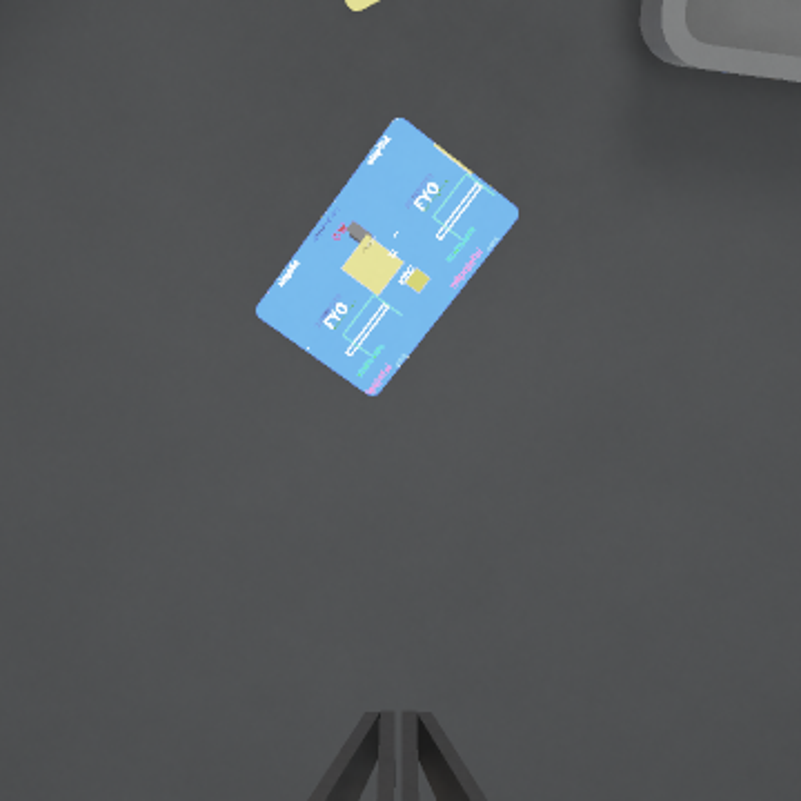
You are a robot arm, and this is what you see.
How far do you have to raise or lower the gripper, in its own frame, to point straight at the card at column 388, row 259? (Unit: millimetres) A rough figure will do. -> Offset is 9 millimetres up.
Tell me whether point column 305, row 34 is left or right of the end effector. -> Easy: left.
Break down the path from the hand to point column 766, row 16 into its three gripper-frame parts. (Unit: millimetres) A rough figure will do. -> The fingertips need to go 119 millimetres to the right, 89 millimetres up and 259 millimetres forward.
Suppose you drive the end effector forward by 600 millimetres. Would you still come up short of point column 112, row 7? -> no
how far left or right do the fingers have to go to be in line with the card at column 388, row 259
(Unit: millimetres) A rough figure will do. -> Estimate: 5 millimetres to the left.
Give the lateral move that would center the gripper on point column 112, row 7. (Unit: millimetres) A rough figure will do. -> Should be 93 millimetres to the left.
